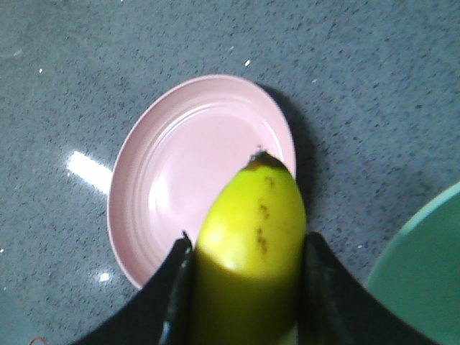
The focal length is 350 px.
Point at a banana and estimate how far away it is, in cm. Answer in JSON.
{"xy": [248, 249], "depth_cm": 9.1}
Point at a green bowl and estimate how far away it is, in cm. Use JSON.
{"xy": [414, 278], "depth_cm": 16.8}
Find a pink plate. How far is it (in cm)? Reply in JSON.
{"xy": [198, 134], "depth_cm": 34.5}
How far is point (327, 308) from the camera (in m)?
0.073
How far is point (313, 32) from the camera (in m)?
0.316
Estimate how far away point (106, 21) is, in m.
0.491
